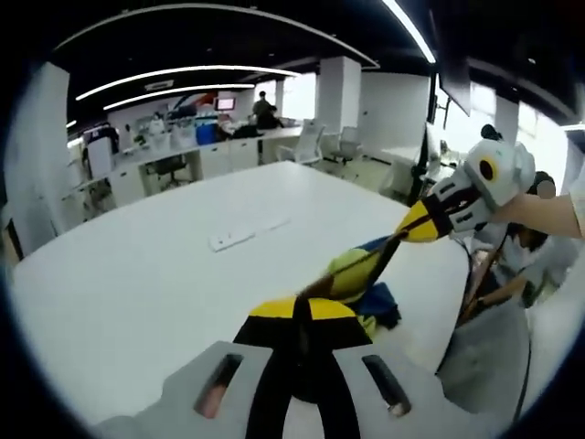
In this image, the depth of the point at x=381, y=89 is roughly three hundred ninety centimetres.
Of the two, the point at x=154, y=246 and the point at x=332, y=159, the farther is the point at x=332, y=159.
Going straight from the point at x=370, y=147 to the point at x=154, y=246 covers five hundred thirty centimetres.
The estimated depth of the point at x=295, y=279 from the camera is forty-two centimetres.
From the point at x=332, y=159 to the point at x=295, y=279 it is four hundred twenty-one centimetres.
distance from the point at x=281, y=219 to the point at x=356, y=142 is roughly three hundred thirty-five centimetres
